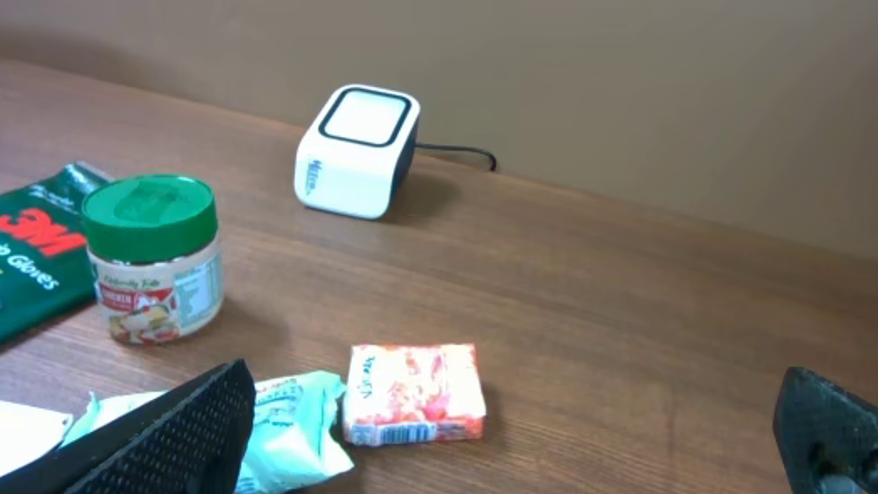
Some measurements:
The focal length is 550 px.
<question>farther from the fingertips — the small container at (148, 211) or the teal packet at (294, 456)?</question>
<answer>The small container.</answer>
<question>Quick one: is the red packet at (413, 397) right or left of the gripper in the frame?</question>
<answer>Left.</answer>
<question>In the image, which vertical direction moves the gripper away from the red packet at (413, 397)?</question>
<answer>Up.</answer>
